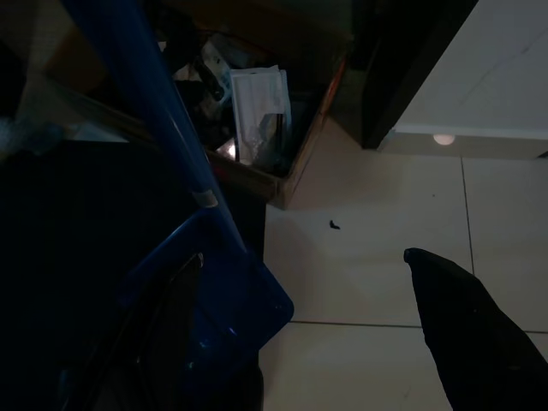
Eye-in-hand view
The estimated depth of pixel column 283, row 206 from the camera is 0.66 m.
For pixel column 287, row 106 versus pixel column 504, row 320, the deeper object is pixel column 287, row 106.
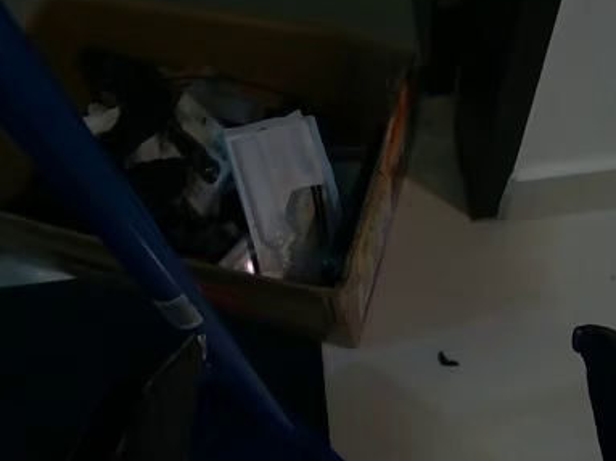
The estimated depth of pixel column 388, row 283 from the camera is 0.75 m.
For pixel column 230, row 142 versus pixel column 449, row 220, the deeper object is pixel column 449, row 220.
